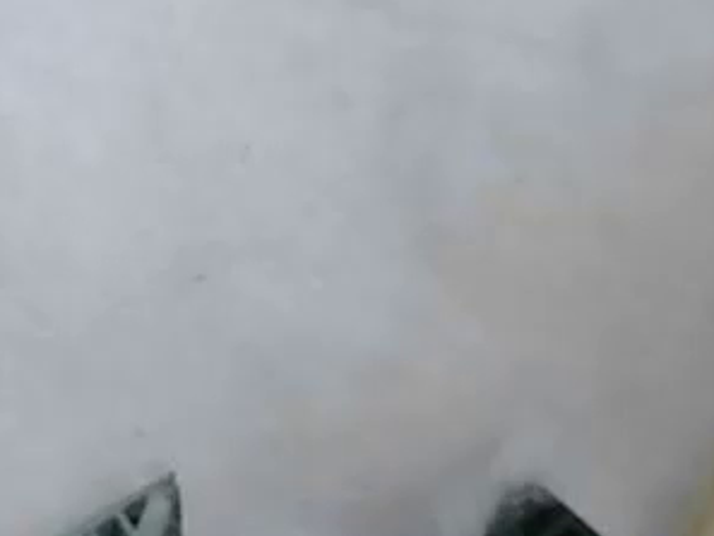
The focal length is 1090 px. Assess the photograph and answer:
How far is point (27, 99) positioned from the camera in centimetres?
12.1

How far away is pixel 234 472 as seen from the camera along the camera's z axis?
0.129 meters

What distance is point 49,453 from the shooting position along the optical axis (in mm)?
128

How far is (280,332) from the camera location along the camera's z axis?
126 mm

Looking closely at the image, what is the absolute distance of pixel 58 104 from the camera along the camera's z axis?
0.121m

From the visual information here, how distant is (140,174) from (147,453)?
0.033 metres

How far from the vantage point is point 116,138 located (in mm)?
122

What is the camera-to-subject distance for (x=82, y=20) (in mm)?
120

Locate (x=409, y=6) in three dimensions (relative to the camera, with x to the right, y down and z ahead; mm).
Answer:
(6, -28, 121)

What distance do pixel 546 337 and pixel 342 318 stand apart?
2.3cm

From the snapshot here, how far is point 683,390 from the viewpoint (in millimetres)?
129

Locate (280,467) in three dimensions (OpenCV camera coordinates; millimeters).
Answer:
(-9, 24, 129)

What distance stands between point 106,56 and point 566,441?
0.224 feet

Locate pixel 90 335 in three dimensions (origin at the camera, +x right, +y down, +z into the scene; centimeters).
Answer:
(-3.1, 0.8, 12.5)

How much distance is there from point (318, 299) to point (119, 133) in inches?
1.16

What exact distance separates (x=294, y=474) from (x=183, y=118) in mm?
44

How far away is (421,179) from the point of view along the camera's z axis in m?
0.124

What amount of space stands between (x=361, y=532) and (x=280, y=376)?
0.022 metres
